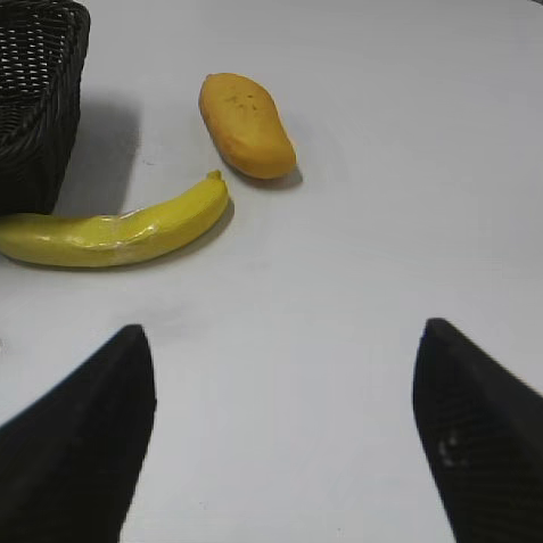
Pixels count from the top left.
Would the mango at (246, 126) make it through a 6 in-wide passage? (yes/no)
yes
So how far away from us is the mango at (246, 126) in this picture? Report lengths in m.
about 0.44 m
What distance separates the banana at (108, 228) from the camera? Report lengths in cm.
about 39 cm
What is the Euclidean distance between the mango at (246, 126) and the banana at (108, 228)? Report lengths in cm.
about 13 cm
